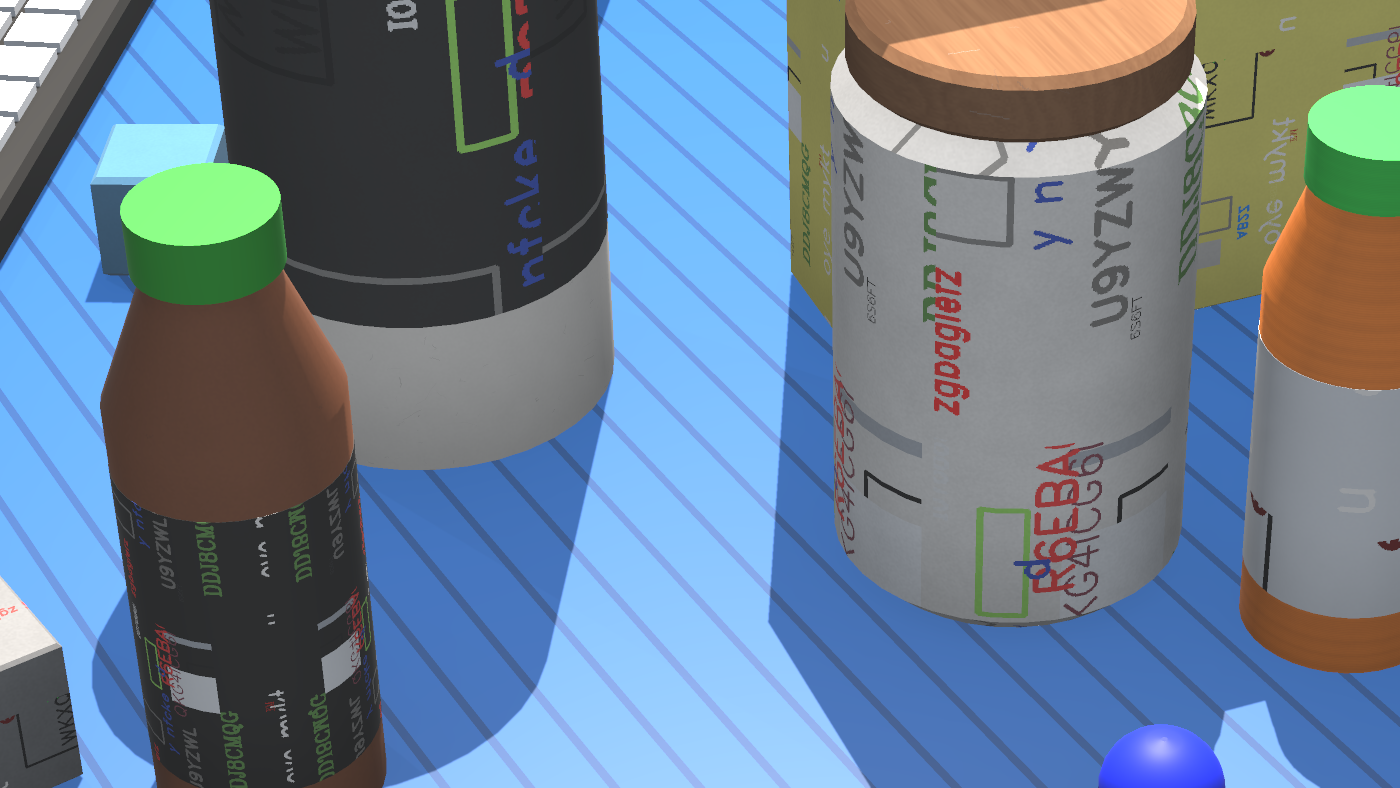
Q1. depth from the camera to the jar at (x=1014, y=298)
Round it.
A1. Along the camera's viewing axis, the jar at (x=1014, y=298) is 73 centimeters out.

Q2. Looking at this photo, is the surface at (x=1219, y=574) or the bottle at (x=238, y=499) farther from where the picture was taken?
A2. Between the surface at (x=1219, y=574) and the bottle at (x=238, y=499), the object deeper in the scene is the surface at (x=1219, y=574).

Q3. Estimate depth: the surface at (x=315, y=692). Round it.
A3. The depth of the surface at (x=315, y=692) is 71 centimeters.

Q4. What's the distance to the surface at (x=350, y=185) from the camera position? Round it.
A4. The distance between the lens and the surface at (x=350, y=185) is 79 centimeters.

